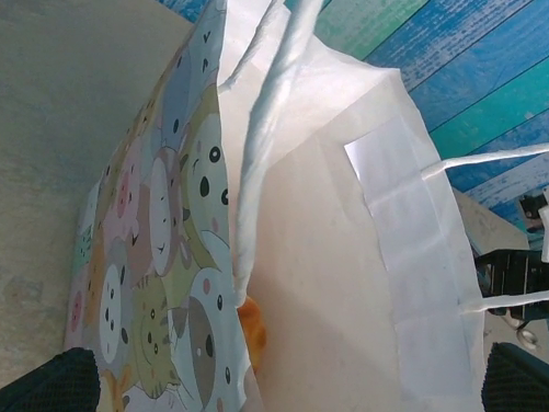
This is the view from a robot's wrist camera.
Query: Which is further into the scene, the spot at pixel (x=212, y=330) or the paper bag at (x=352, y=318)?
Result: That would be the paper bag at (x=352, y=318).
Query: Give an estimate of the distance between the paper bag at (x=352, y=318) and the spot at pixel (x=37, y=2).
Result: I'd say 42.7 centimetres.
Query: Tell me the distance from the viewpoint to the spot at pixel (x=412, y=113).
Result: Looks like 23.3 centimetres.
